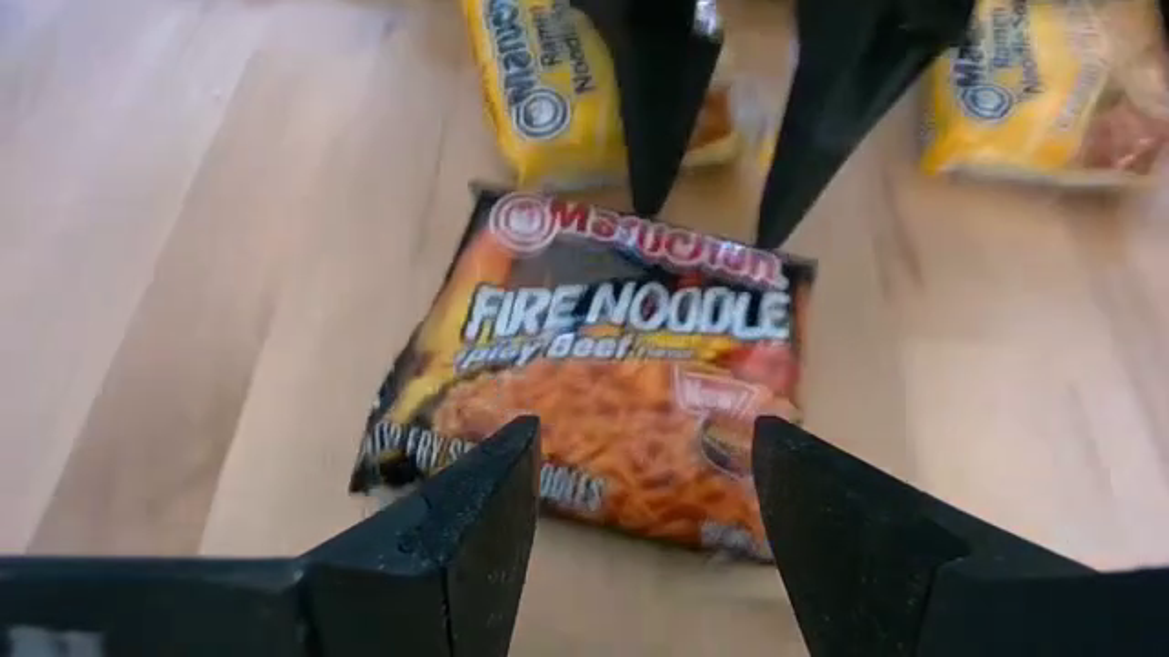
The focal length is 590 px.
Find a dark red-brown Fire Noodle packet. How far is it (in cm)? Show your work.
Pixel: (612, 375)
Edges: (411, 336), (797, 404)
Size in the image = √((797 − 411)² + (404 − 336)²) = 392 px
Physical size ≈ 12.5 cm
Distance = focal length × physical size ÷ size in the image = 590 × 12.5 ÷ 392 = 18.8 cm
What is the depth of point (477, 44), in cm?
25.3
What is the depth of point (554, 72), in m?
0.236
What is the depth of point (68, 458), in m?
0.187
